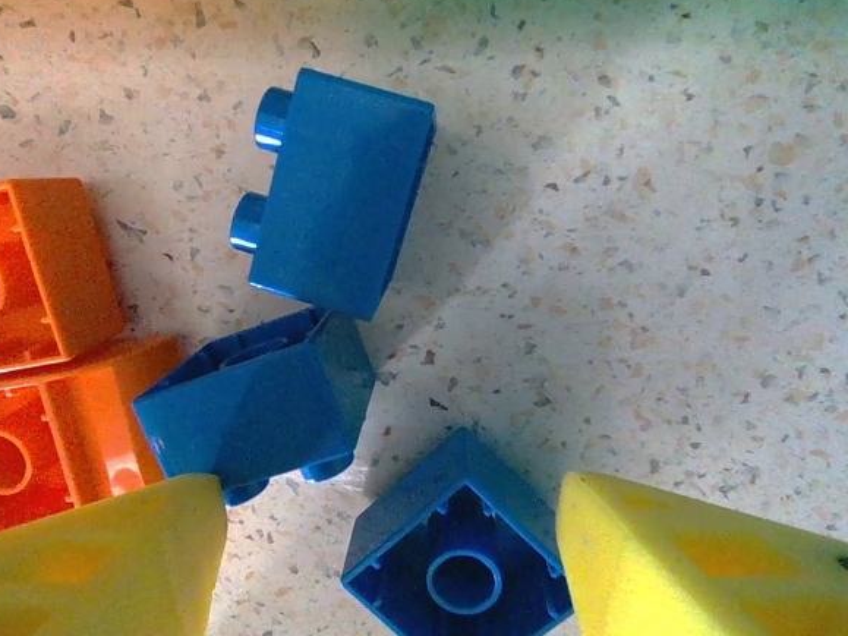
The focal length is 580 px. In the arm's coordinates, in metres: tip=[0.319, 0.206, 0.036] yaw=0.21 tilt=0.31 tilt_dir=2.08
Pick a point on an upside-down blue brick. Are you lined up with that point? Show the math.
Upside-down blue brick: pixel (460, 556)
Where the gripper would land: (401, 435)
Error right in the image: about 0.011 m
Error up in the image: about -0.019 m
Image right, in the arm's axes = (cos(yaw), sin(yaw)) = (cos(0.21), sin(0.21)) = (0.978, 0.208)
Image up, in the arm's axes = (-sin(yaw), cos(yaw)) = (-0.208, 0.978)
Move = error right * image right + error up * image up = 0.011 * (0.978, 0.208) + (-0.019) * (-0.208, 0.978) = (0.015, -0.016) m
Goal = tip + move = (0.319, 0.206) + (0.015, -0.016) = (0.334, 0.190) m
Distance to move = sqrt(0.015^2 + (-0.016)^2) = 0.022 m
Lined up (within 0.02 m)? 0.022 >= 0.02, so no
